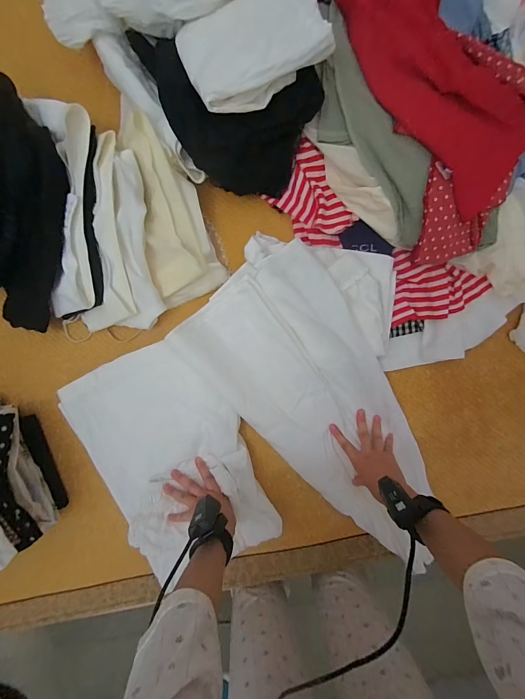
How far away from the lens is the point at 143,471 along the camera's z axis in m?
0.563

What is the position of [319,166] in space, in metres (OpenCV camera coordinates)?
(0.101, -0.322, 0.515)

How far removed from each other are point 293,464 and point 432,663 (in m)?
0.353

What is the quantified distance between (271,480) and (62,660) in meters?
1.314

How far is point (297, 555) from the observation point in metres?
0.580

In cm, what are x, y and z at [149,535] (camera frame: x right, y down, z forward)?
(-20.4, 33.6, 52.9)

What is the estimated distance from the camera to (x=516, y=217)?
475mm

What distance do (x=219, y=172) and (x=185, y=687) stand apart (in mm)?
636

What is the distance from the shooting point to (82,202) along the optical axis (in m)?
0.484

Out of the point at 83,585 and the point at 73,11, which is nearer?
the point at 73,11

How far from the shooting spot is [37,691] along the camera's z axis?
42.15 inches

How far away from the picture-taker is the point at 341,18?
428mm

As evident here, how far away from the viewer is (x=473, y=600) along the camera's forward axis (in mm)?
276

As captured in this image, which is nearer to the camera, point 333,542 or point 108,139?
point 108,139

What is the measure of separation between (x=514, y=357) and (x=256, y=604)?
66.9cm

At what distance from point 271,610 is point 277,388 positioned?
16.39 inches

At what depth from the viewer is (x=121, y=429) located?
0.555 metres

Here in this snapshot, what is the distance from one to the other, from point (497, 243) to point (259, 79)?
0.445 metres

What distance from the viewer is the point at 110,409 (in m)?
0.551

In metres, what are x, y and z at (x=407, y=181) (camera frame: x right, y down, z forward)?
(0.223, -0.258, 0.451)
